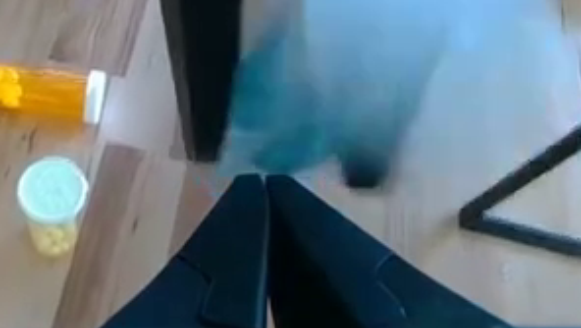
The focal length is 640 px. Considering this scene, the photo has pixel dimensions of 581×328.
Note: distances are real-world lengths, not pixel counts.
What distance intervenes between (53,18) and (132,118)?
0.253 ft

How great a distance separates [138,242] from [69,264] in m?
0.03

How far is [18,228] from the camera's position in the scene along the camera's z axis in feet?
0.96

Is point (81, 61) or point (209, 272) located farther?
point (81, 61)

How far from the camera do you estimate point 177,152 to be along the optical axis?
13.14 inches

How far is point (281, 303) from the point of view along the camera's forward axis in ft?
0.31

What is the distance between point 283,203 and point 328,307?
0.03 metres

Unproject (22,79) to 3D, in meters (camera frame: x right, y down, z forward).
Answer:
(-0.137, -0.042, 0.308)

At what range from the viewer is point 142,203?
317 mm

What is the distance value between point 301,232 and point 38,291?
0.24 meters

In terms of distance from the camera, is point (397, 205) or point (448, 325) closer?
point (448, 325)

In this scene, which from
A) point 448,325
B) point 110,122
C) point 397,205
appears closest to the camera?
point 448,325

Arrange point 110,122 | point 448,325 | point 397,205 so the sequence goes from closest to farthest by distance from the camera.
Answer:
point 448,325 < point 110,122 < point 397,205

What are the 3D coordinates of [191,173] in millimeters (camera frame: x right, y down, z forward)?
(-52, 5, 332)

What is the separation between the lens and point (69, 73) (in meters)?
0.33

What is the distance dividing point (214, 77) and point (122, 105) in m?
0.25

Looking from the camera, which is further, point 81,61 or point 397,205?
point 397,205

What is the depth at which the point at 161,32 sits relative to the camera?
361 mm

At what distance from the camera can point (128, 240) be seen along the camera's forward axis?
308 millimetres

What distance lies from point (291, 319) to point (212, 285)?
0.078ft

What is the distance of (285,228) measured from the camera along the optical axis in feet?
0.29

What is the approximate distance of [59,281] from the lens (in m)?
0.29

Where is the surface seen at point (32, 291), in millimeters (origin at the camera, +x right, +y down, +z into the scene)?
(-118, 58, 285)
